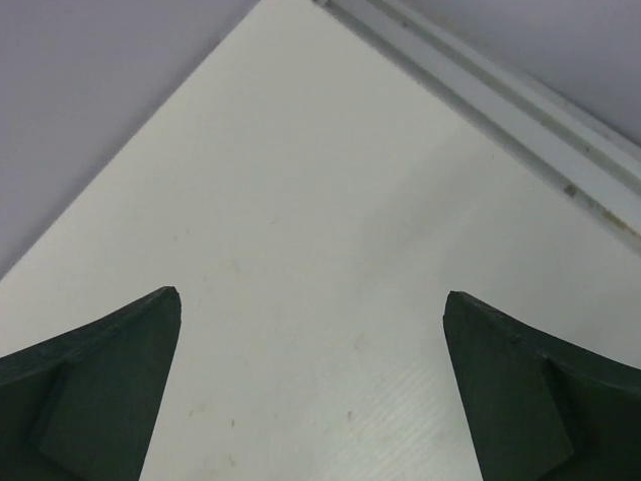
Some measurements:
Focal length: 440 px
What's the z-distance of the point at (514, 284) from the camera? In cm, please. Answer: Estimated at 30.5 cm.
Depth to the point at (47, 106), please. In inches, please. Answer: Looks like 18.2 in.
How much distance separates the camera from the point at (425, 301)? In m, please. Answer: Looks like 0.328 m.
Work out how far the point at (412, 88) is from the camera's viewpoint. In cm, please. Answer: Approximately 39.1 cm.
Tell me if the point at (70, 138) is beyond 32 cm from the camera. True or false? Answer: True.
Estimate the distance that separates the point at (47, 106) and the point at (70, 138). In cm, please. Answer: ~4.7 cm
